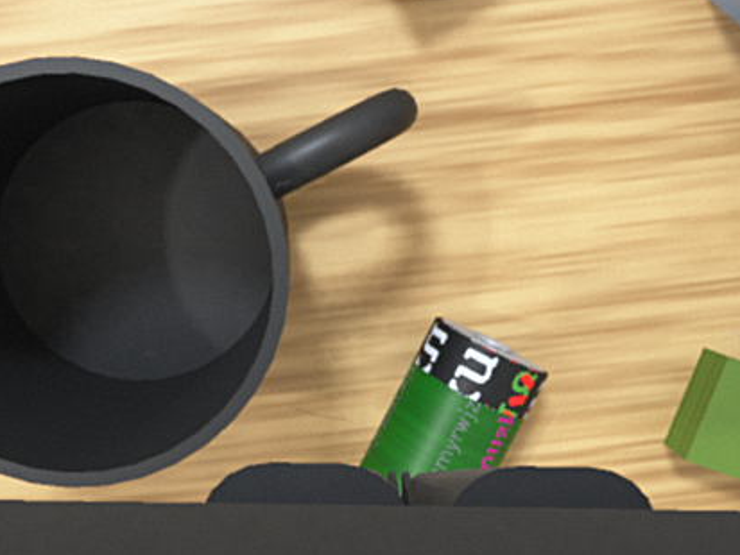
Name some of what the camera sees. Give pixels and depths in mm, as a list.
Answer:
- battery [456, 405]: 238 mm
- mug [85, 264]: 254 mm

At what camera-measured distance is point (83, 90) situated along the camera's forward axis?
20.9 cm

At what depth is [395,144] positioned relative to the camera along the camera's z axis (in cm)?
26.1

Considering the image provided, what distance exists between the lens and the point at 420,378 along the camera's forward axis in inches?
9.65

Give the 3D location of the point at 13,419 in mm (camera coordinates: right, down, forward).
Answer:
(-76, 30, 199)

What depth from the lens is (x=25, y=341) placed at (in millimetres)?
245

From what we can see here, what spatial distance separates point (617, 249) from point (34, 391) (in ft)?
0.525

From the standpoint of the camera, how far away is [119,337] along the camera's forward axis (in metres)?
0.257

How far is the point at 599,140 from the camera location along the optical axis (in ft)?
0.873

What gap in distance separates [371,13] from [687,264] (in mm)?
112

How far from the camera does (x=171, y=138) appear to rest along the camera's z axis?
0.827 feet

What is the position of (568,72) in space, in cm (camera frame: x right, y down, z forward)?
(5.4, -5.6, 26.3)

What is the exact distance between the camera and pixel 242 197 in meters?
0.255
